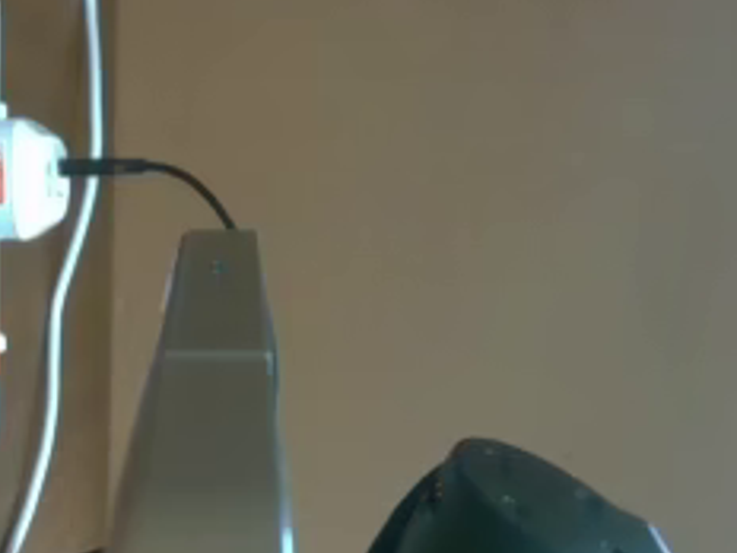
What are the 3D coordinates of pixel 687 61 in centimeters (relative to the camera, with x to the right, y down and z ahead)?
(23.2, -15.6, 82.7)

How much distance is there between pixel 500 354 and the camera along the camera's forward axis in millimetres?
840

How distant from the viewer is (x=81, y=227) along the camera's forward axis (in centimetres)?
69.6

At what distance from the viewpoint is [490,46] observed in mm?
810

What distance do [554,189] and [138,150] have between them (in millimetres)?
321

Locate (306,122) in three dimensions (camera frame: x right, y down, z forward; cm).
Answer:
(-5.1, -11.6, 80.3)

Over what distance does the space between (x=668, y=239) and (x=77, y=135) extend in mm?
456

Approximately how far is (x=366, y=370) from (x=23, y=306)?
0.322 m

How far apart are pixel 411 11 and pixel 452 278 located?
20.2 cm

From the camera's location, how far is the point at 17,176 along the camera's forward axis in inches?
15.92

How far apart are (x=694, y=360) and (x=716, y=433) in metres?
0.065

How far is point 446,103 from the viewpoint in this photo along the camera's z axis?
2.663ft

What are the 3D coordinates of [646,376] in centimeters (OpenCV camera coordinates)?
(21.7, 8.2, 85.5)

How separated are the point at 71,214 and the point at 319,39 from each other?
23.5cm

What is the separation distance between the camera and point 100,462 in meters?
0.806

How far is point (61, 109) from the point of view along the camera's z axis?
66.0 cm

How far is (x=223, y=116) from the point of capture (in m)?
0.798

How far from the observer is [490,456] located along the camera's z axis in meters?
0.268
